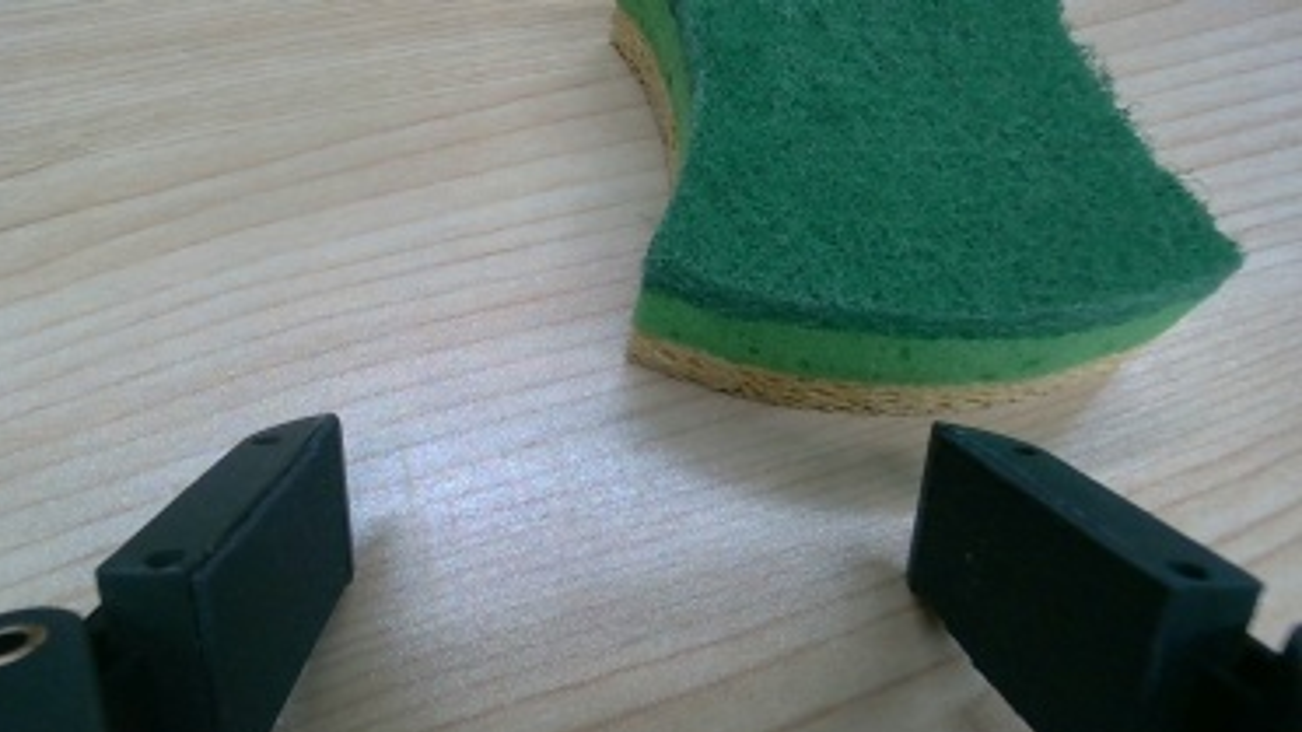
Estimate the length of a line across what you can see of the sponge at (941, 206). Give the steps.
Physical size ≈ 7.0 cm
Opposite edges: (670, 206), (1202, 206)
Size in pixels = 1202 - 670 = 532 px
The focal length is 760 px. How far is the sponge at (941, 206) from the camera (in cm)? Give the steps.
Distance = focal length · physical size / size in pixels = 760 · 7.0 / 532 = 10.0 cm
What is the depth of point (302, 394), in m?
0.118
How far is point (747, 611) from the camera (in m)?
0.103
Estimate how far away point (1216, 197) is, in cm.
13.9
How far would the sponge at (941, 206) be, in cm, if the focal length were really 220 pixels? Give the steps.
Distance = focal length · physical size / size in pixels = 220 · 7.0 / 532 = 2.9 cm
